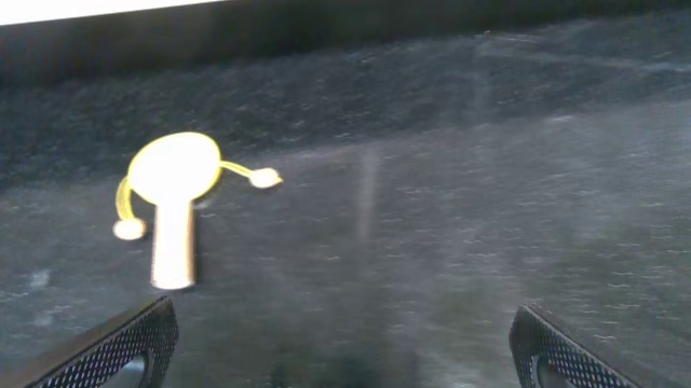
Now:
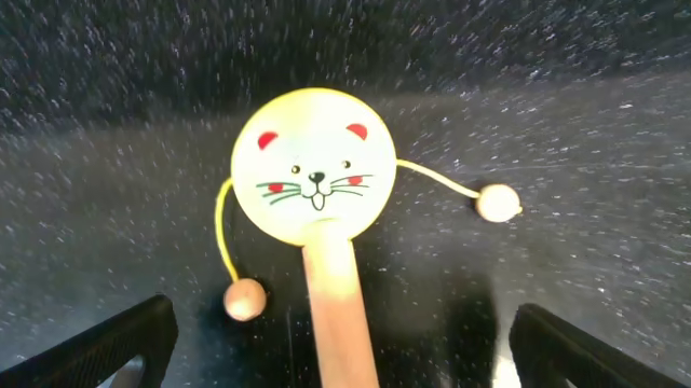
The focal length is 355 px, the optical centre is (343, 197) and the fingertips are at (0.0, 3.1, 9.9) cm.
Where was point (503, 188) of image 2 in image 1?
[269, 170]
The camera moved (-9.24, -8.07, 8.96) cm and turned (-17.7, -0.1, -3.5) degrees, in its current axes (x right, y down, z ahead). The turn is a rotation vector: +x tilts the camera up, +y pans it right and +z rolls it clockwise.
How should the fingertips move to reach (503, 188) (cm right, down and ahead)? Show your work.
Match in image 1: (269, 170)
Lens distortion: small
Corrected for the turn = (269, 170) rotated by (17.7, 0.1, 3.5) degrees = (269, 48)
Shift in x = 269 - 503 = -234 px
Pixels from centre = 269 - 343 = -74 px
Depth = (focal length * move right - pixels from centre * move ahead) / shift = (355 * (-9.24) - (-74) * 8.96) / (-234) = (-3280.2 - (-663.04)) / (-234) = -2617.16 / (-234) = 11.2 cm
Right of the camera = (x - centre x) * depth / focal length = (503 - 343) * 11.2 / 355 = 5.0 cm
Down from the camera = (y - centre y) * depth / focal length = (188 - 197) * 11.2 / 355 = -0.3 cm
Offset = (right, down, depth) - fingertips = (5.0, -0.3, 11.2) - (0.0, 3.1, 9.9) = (5.0, -3.4, 1.3) cm
Between the fingers? no
